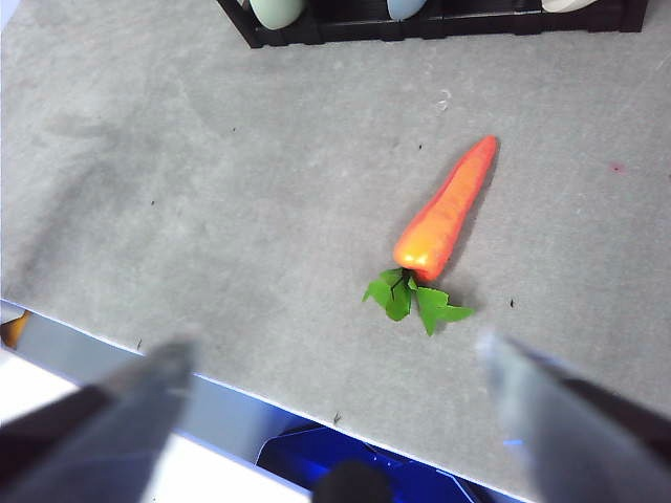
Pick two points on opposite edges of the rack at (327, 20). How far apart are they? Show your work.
Physical span ~ 40.0 cm
Edge pixels: (234, 24), (642, 24)
Span in pixels = 642 - 234 = 408 px
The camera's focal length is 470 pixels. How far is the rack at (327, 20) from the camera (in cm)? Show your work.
Distance from the camera = focal length * physical span / span in pixels = 470 * 40.0 / 408 = 46.1 cm
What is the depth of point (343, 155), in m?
0.463
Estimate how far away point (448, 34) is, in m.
0.467
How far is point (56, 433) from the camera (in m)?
0.077
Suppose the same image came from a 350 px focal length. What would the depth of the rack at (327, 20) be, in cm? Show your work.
Distance from the camera = focal length * physical span / span in pixels = 350 * 40.0 / 408 = 34.3 cm
